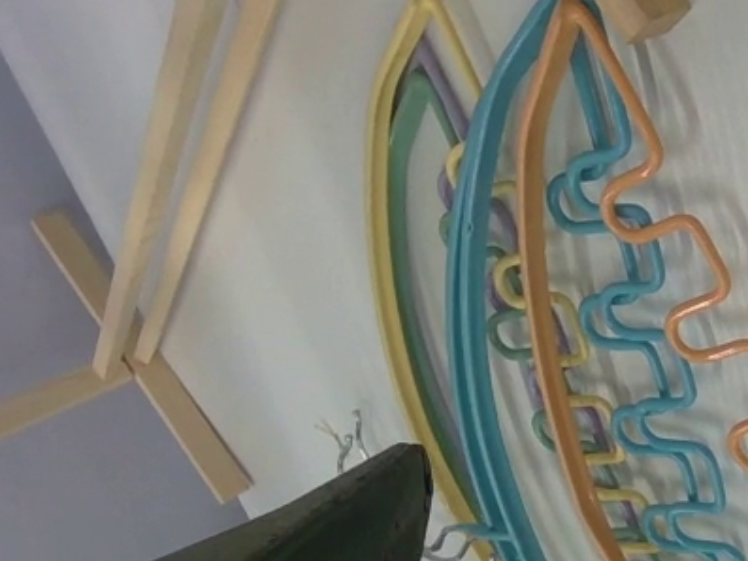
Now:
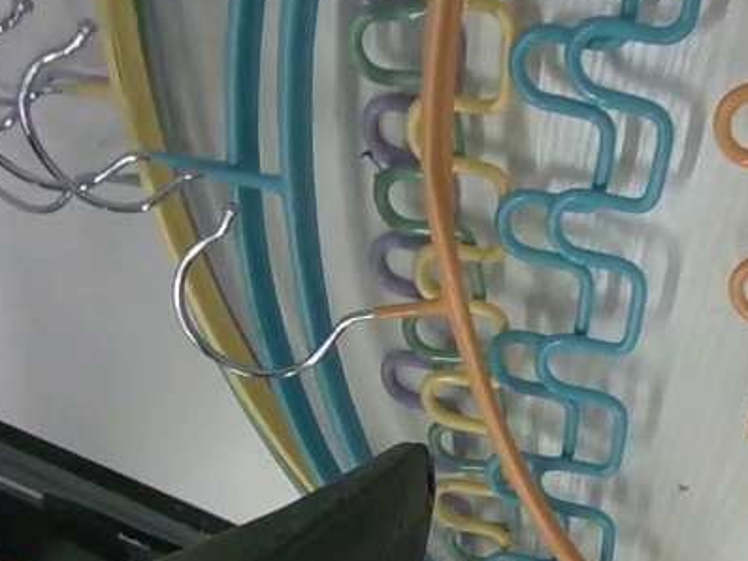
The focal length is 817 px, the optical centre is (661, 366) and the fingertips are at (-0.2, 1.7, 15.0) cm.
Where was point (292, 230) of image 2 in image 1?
out of view
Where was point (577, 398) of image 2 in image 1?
out of view
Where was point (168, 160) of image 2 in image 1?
[462, 529]
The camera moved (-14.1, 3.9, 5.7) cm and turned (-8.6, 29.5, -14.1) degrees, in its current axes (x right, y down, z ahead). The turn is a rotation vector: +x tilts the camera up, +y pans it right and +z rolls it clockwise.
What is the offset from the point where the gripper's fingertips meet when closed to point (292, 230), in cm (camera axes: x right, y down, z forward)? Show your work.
Same point in image 1: out of view, so can't triangulate
Estimated depth ~ 23.9 cm
Right of the camera = (x - centre x) * depth / focal length = (292 - 661) * 23.9 / 817 = -10.8 cm
Down from the camera = (y - centre y) * depth / focal length = (230 - 366) * 23.9 / 817 = -4.0 cm
Offset = (right, down, depth) - fingertips = (-10.8, -4.0, 23.9) - (-0.2, 1.7, 15.0) = (-10.6, -5.7, 8.9) cm
Between the fingers? no
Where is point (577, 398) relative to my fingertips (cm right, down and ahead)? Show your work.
Same point in image 1: out of view, so can't triangulate
Estimated depth ~ 28.5 cm
Right of the camera = (x - centre x) * depth / focal length = (577 - 661) * 28.5 / 817 = -2.9 cm
Down from the camera = (y - centre y) * depth / focal length = (398 - 366) * 28.5 / 817 = 1.1 cm
Offset = (right, down, depth) - fingertips = (-2.9, 1.1, 28.5) - (-0.2, 1.7, 15.0) = (-2.7, -0.6, 13.5) cm
Between the fingers? no
